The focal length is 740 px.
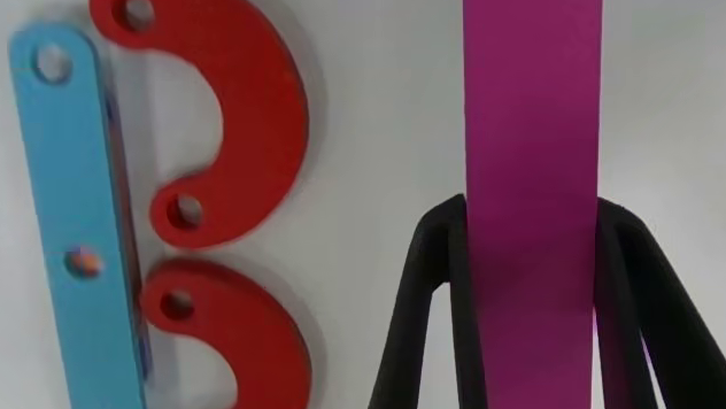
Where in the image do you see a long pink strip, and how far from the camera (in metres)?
(534, 77), 0.112 metres

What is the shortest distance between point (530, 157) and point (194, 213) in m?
0.120

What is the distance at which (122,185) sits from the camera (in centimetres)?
20.6

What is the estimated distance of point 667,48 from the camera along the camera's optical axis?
0.601 ft

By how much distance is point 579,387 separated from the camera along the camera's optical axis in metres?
0.122

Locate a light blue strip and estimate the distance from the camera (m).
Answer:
(79,237), 0.205 m

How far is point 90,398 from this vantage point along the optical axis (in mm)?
218

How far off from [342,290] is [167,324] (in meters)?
0.049

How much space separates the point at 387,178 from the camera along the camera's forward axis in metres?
0.202

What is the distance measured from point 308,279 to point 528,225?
0.349 feet

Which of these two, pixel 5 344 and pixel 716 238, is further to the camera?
pixel 5 344

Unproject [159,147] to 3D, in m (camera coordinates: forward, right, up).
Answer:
(0.207, -0.052, 0.015)

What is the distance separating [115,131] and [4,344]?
7.7 centimetres

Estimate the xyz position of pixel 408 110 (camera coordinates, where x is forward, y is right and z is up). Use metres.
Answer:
(0.197, 0.013, 0.024)

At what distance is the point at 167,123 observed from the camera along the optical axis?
0.205m

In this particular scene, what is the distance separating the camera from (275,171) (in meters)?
0.199

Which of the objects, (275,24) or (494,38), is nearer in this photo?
(494,38)

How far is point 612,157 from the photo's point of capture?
0.193 metres
